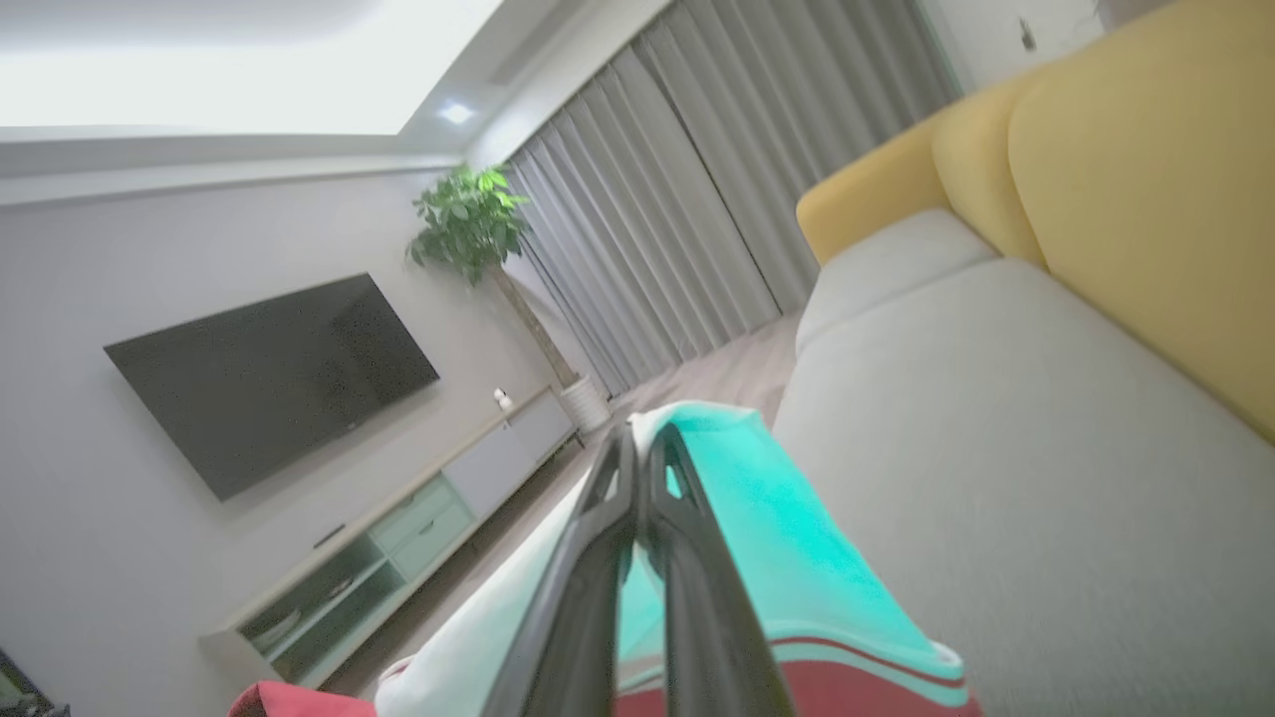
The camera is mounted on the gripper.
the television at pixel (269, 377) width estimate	74 centimeters.
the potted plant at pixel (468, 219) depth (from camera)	323 centimeters.
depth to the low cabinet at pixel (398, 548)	213 centimeters.
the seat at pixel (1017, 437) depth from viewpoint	54 centimeters.
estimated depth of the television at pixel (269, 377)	220 centimeters.
